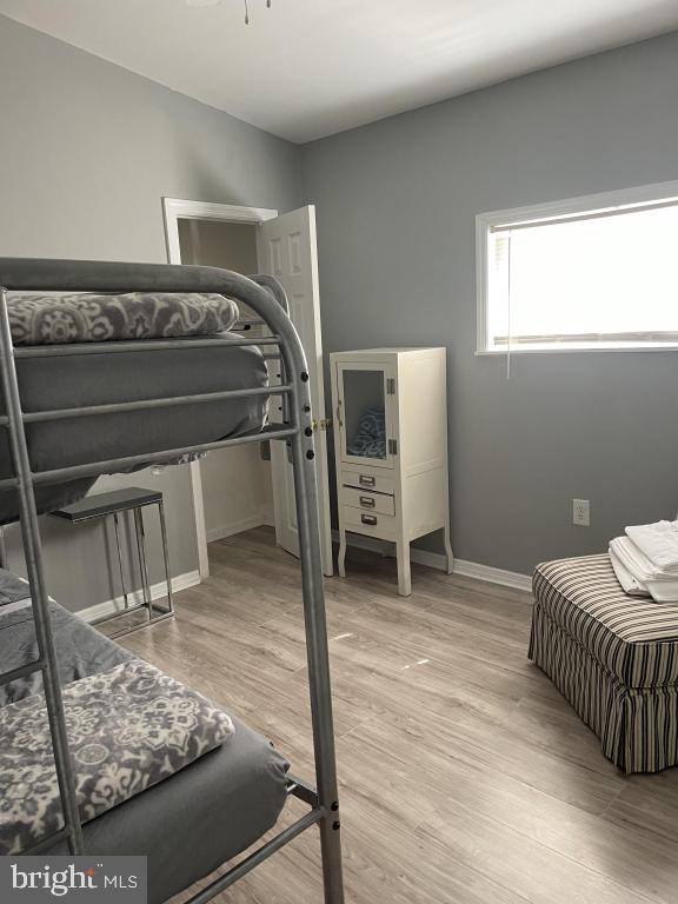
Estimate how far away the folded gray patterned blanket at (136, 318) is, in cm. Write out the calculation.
Opposite edges: (8, 318), (239, 318)
True size ≈ 33.9 cm
Size in pixels = 239 - 8 = 231 px
Focal length ≈ 670 px
Depth = focal length × true size / size in pixels = 670 × 33.9 / 231 = 98.3 cm
